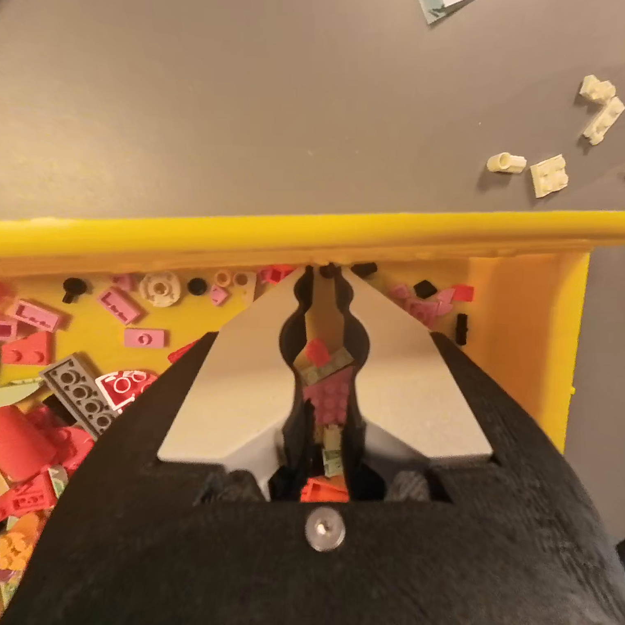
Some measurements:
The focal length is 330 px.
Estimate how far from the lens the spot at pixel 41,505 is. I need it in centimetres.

roughly 15.5 centimetres

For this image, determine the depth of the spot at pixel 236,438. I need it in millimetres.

roughly 69 millimetres

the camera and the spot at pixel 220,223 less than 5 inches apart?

yes

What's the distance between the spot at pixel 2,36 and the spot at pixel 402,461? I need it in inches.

roughly 7.6 inches

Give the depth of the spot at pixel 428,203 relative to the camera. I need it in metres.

roughly 0.156 metres

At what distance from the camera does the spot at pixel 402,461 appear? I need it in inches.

roughly 2.6 inches

